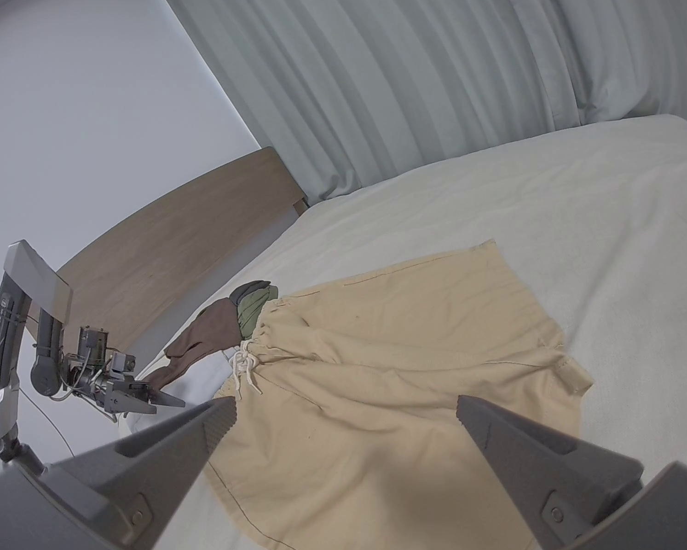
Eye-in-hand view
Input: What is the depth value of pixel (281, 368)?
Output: approx. 12.9 inches
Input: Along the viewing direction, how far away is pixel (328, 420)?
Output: approx. 9.3 inches
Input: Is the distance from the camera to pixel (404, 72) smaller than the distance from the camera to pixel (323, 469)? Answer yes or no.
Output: no
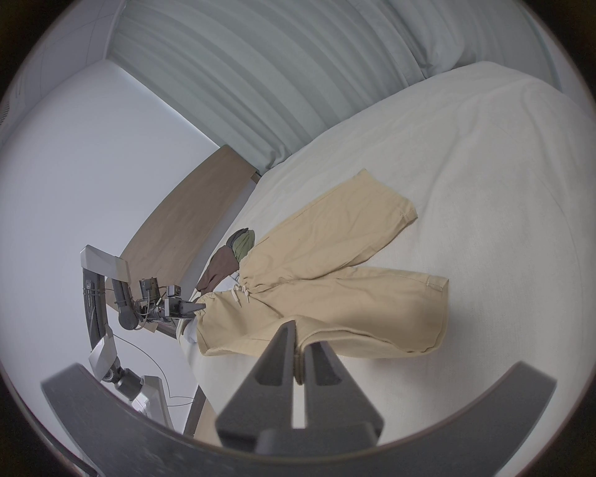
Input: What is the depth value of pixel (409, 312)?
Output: approx. 6.0 inches
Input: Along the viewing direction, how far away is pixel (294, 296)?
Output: approx. 11.5 inches
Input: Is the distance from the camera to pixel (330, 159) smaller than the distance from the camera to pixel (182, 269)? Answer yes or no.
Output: yes
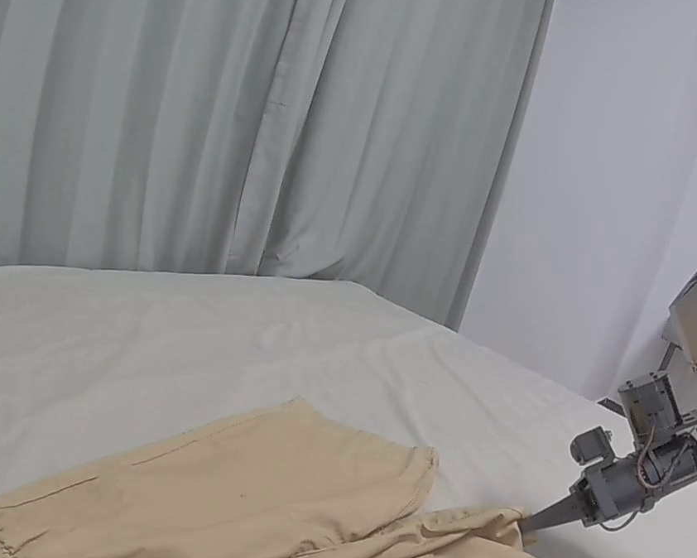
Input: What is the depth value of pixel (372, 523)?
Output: approx. 13.8 inches
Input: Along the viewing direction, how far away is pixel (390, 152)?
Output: approx. 67.4 inches
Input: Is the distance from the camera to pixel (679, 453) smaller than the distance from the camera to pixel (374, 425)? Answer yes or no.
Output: yes
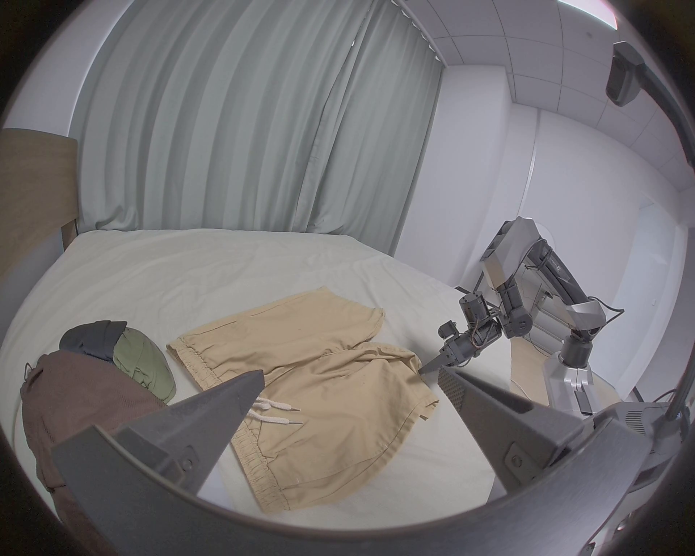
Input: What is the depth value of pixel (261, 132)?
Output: approx. 34.3 inches
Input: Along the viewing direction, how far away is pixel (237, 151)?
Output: approx. 33.3 inches
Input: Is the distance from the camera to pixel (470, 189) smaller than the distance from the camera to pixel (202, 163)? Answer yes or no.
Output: no
